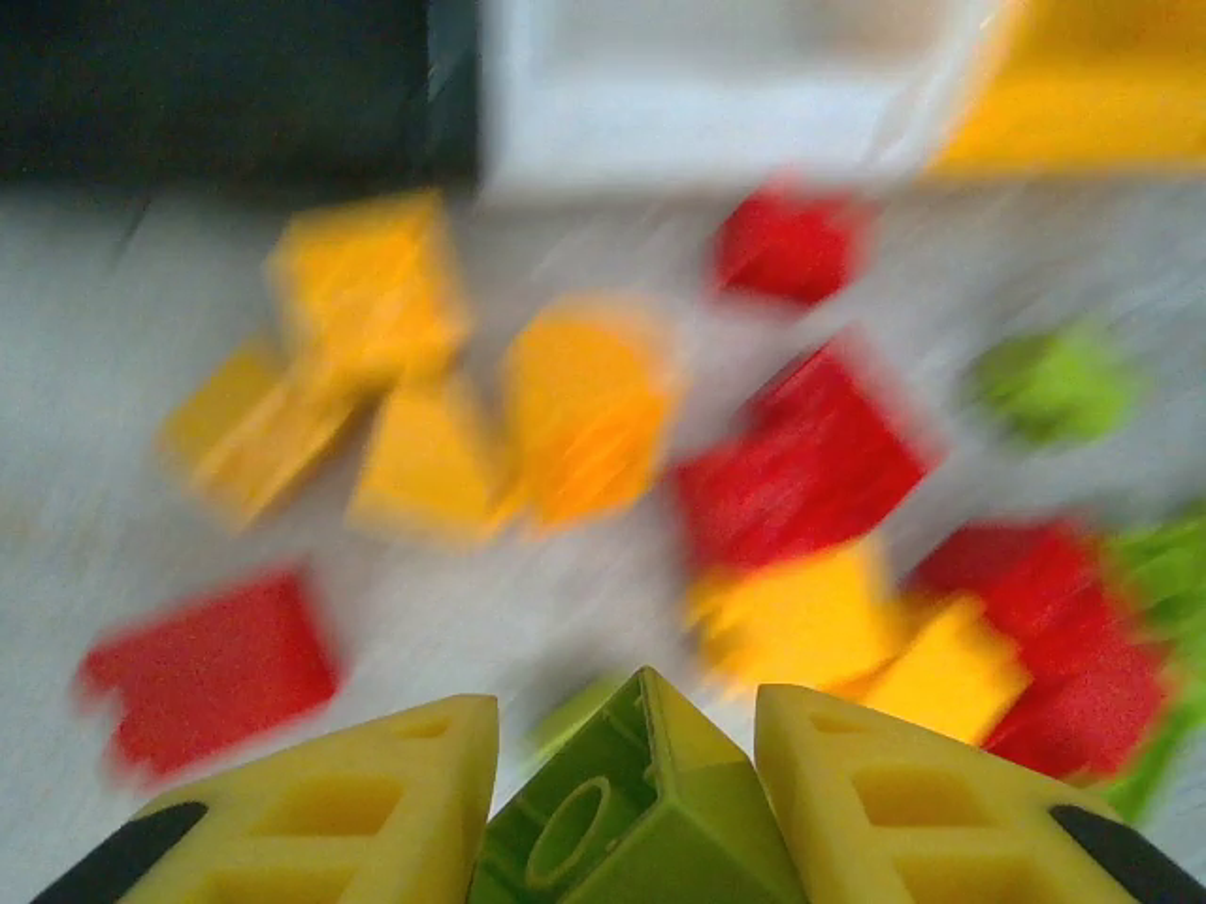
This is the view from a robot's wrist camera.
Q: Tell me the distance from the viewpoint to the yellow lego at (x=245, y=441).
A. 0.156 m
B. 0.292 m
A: A
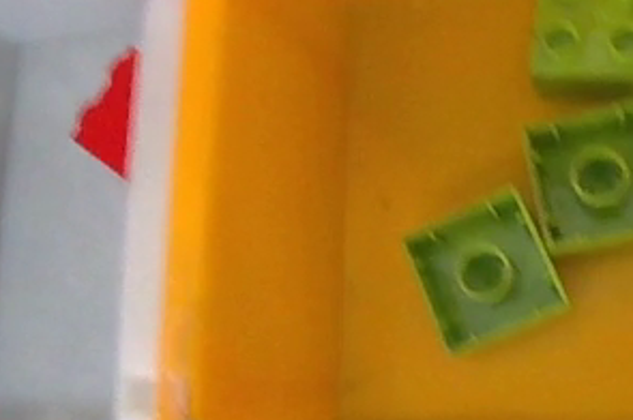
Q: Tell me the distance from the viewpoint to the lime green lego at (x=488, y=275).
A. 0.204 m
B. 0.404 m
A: A
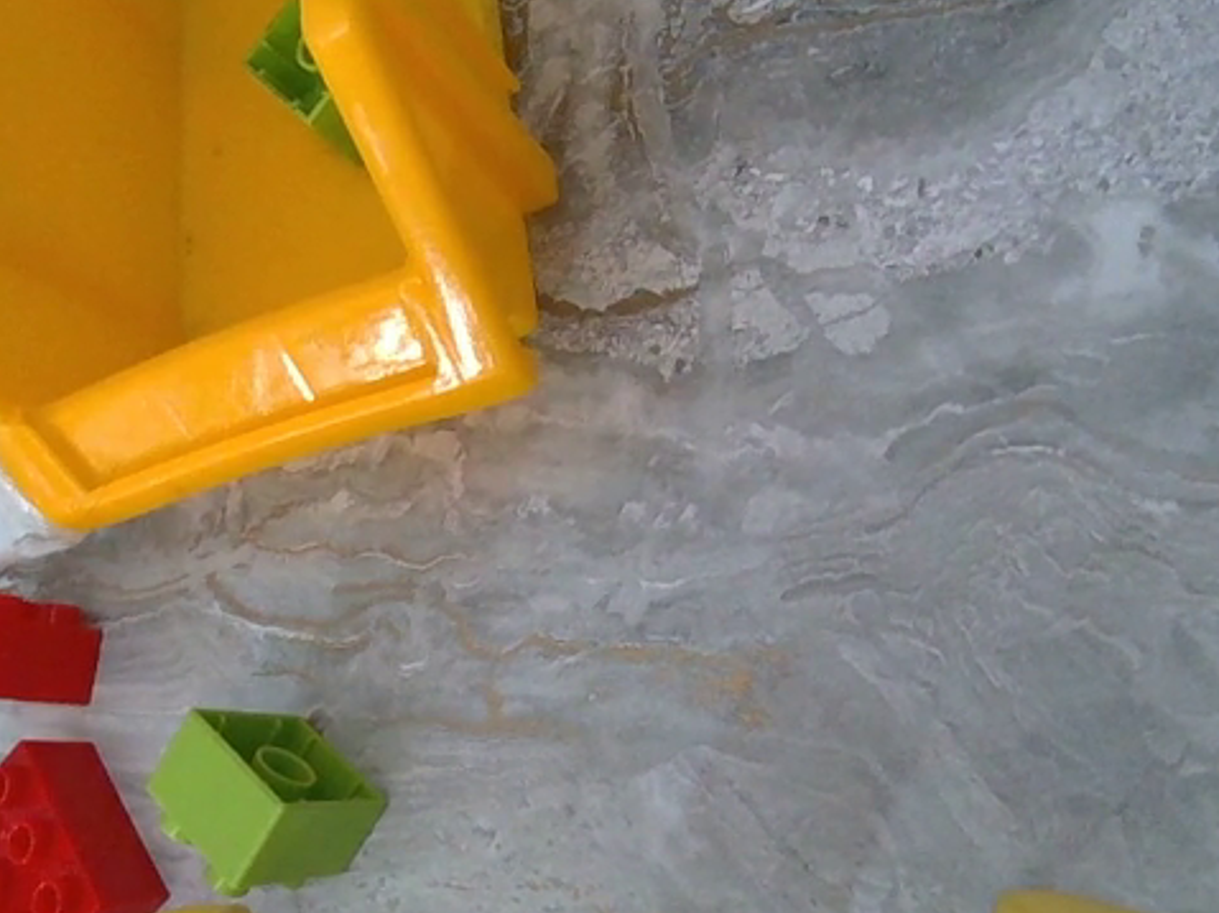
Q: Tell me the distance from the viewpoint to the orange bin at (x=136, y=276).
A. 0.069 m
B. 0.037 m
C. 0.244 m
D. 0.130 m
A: C
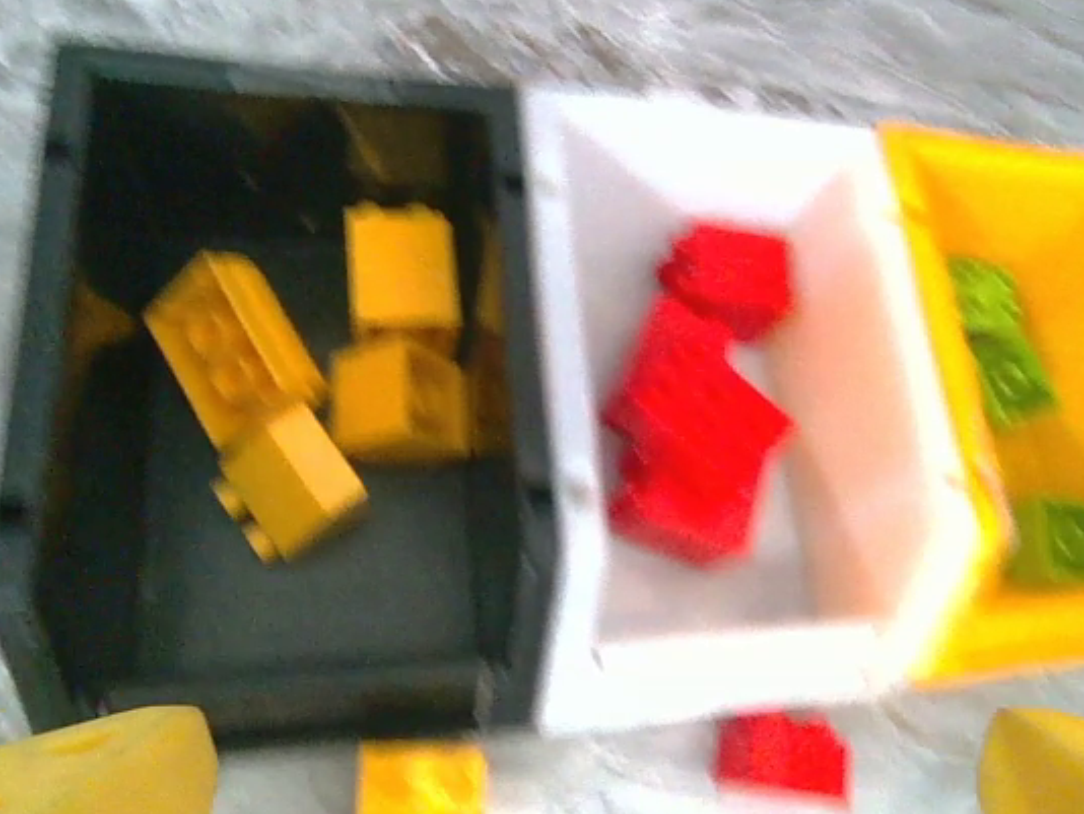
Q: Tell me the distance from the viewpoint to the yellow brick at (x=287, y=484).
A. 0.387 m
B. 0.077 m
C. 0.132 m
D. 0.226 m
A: D
